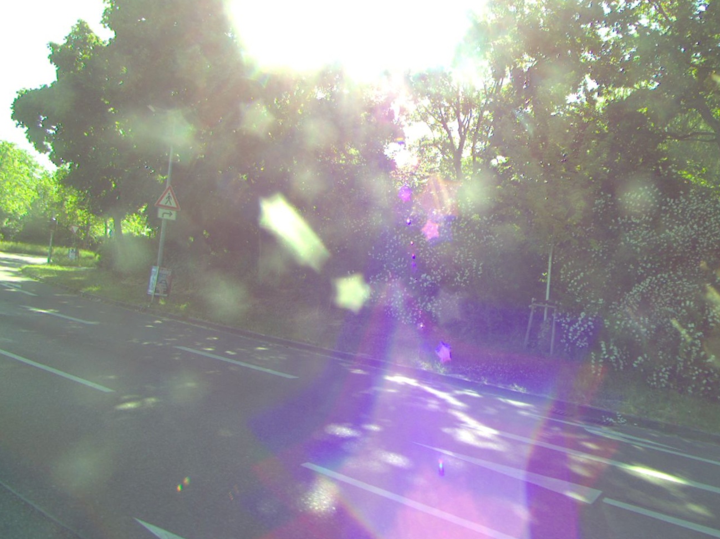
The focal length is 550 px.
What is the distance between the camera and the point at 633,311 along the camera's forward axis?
12.9 meters

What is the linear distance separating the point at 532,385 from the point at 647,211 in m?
7.11

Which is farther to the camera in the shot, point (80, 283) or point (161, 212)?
point (80, 283)

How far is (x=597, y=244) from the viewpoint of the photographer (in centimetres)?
1461

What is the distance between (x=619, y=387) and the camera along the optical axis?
10.6 m

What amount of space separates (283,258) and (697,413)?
51.2ft

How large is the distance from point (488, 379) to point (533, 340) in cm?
404

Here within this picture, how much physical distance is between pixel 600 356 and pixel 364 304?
7950mm

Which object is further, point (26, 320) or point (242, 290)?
point (242, 290)

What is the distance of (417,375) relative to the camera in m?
10.8

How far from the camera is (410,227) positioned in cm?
1754

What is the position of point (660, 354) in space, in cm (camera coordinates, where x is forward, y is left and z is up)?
(1220, -709, -194)

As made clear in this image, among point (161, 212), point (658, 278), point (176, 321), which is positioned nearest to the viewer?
point (658, 278)

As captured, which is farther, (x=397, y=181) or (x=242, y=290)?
(x=397, y=181)

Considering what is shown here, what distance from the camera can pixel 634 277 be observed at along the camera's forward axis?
13212 millimetres

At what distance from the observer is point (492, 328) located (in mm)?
14138

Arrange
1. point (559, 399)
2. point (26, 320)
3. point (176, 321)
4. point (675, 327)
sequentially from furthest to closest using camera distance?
1. point (176, 321)
2. point (26, 320)
3. point (675, 327)
4. point (559, 399)

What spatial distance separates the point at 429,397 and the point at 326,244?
1171cm

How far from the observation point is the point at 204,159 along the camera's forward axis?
1947cm

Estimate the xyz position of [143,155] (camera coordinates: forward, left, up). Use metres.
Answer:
(20.57, 7.60, 3.88)

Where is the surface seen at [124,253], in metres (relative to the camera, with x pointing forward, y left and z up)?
(27.27, 11.05, 0.69)

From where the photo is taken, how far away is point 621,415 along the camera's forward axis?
8510mm

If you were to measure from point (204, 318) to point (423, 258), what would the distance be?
6.38 metres
